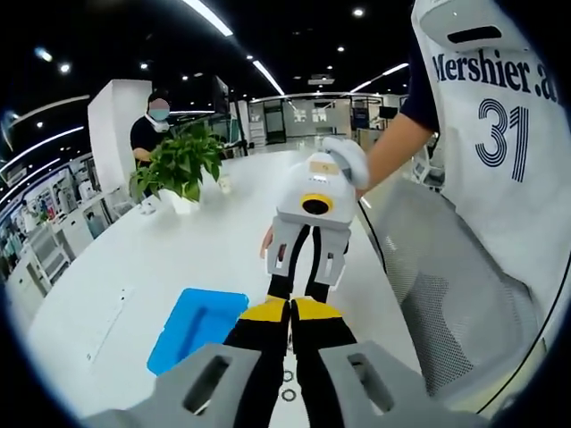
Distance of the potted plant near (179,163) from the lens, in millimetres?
518 millimetres.

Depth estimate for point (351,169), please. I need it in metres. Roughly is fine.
0.16 metres.

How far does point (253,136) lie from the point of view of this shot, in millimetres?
5650 millimetres.

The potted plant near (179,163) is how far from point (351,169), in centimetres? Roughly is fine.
55 centimetres.

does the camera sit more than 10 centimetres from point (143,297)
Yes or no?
Yes.

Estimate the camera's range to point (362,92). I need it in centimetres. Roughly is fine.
482 centimetres.

